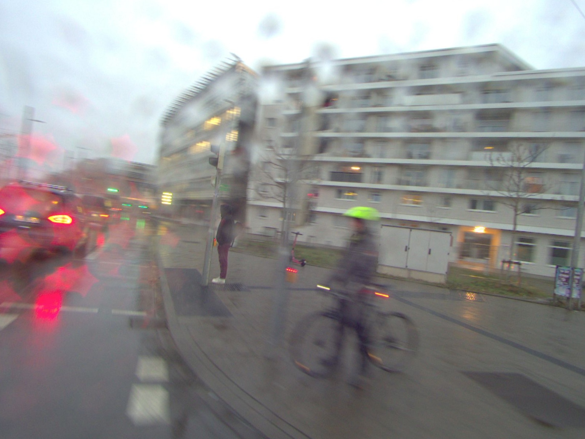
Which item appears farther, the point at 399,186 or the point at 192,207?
the point at 192,207

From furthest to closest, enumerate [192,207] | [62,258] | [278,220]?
[192,207], [278,220], [62,258]

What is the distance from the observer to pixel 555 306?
11164 mm

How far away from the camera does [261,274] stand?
1058 cm

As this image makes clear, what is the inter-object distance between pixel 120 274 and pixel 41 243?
1836mm

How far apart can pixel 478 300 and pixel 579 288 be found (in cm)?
324

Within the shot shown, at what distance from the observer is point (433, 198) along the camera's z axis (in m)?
37.7

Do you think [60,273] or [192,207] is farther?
[192,207]

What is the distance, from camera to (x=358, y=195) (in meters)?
41.2

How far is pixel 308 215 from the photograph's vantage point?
4325 millimetres

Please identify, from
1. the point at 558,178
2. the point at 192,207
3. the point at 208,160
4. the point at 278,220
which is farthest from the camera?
the point at 192,207

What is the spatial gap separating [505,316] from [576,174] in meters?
32.4

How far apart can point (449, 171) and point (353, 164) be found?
10.4 meters

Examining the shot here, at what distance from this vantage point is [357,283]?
12.3 ft

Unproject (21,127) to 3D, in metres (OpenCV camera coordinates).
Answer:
(-5.92, -1.94, 7.96)

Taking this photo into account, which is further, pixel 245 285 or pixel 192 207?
pixel 192 207

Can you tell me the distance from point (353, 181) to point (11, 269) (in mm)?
36061

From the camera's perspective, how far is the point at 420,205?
38446 millimetres

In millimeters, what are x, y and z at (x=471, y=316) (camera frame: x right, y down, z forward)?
(4005, 2081, 8013)

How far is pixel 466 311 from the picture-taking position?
849 centimetres

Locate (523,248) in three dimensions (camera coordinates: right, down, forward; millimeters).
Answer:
(22181, 2676, 34532)

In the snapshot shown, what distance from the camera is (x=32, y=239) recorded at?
26.2 ft

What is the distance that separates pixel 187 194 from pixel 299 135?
6687 cm
